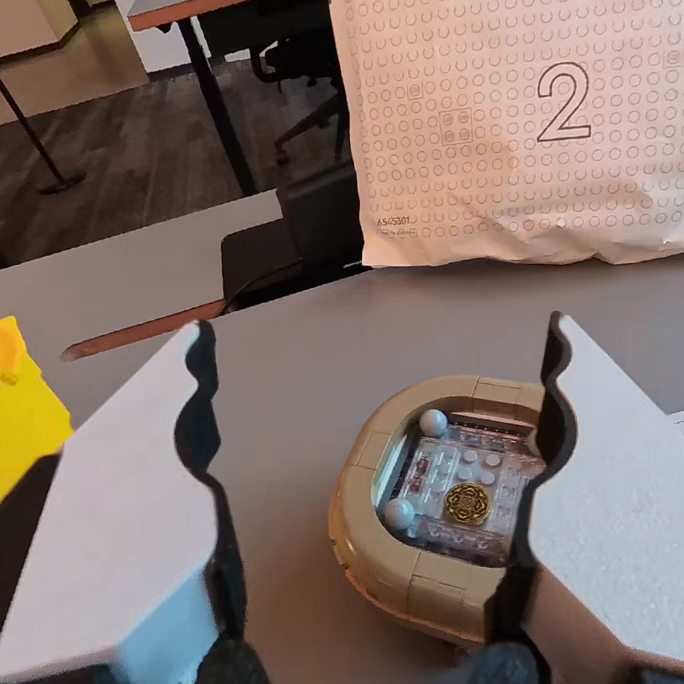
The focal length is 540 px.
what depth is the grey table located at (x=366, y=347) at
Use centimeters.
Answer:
about 32.2 centimeters
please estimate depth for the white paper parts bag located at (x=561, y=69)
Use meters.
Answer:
about 0.284 meters
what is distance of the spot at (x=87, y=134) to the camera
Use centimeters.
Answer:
about 353.4 centimeters
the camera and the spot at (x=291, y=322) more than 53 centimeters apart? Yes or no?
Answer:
no
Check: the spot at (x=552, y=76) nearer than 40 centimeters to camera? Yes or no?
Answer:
yes
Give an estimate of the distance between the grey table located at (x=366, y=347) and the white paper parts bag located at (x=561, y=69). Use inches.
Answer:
about 7.2 inches
